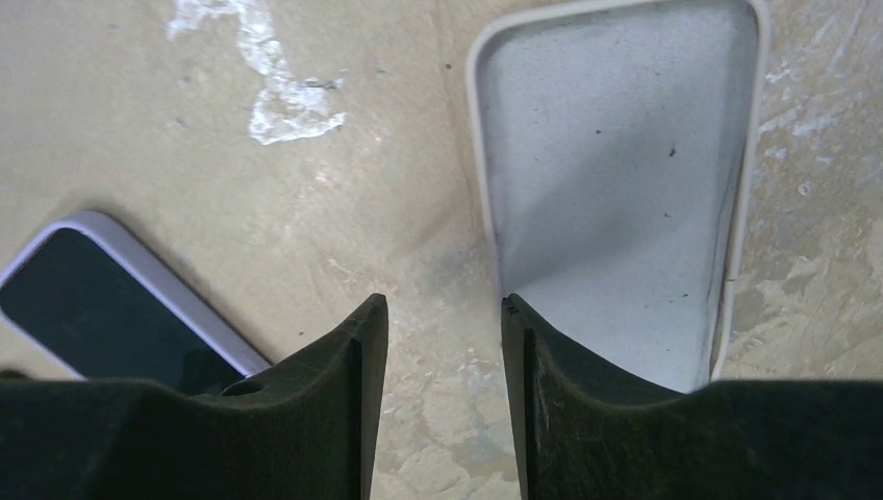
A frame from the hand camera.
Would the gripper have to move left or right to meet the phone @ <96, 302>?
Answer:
Left.
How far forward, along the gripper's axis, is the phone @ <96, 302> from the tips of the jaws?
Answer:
0.6in.
